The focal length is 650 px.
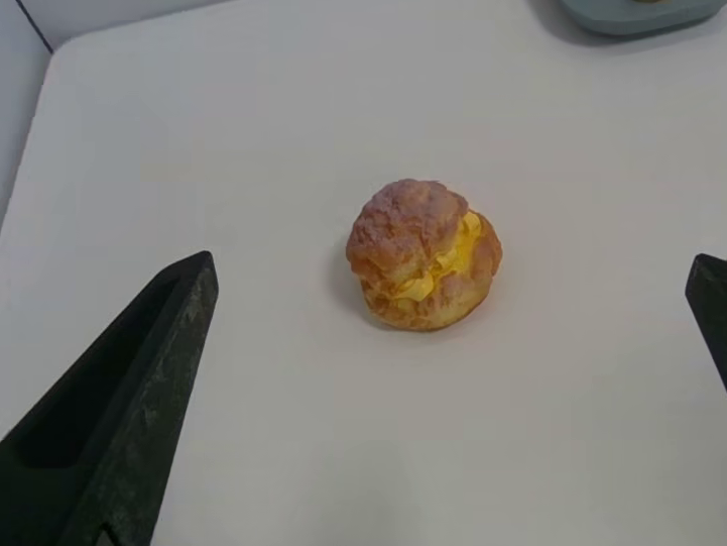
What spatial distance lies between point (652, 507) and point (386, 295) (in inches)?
5.95

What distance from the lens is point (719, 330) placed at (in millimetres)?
108

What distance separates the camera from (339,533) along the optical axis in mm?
282

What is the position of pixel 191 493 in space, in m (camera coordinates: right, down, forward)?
(-0.081, 0.104, 0.308)

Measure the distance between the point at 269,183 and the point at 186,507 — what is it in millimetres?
209

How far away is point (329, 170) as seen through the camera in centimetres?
42.3

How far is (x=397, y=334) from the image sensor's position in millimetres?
338

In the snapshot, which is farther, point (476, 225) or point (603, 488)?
point (476, 225)

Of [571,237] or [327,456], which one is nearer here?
[327,456]

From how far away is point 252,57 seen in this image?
0.517 m

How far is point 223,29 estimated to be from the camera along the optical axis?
549 millimetres

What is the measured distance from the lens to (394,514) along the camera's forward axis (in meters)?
0.282

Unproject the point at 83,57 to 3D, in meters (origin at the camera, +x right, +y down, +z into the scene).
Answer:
(-0.236, -0.182, 0.564)

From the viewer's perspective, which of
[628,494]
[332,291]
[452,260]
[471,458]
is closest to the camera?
[628,494]

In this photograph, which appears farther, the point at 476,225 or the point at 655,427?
the point at 476,225

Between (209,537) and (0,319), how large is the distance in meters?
0.204

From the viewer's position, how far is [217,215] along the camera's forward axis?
418 millimetres

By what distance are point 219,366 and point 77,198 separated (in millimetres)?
188

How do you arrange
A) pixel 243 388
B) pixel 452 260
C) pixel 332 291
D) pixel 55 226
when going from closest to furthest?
pixel 452 260 → pixel 243 388 → pixel 332 291 → pixel 55 226

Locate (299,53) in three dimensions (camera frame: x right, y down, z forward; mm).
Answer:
(-48, -168, 507)

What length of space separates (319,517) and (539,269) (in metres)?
0.169

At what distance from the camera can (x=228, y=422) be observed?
326 millimetres
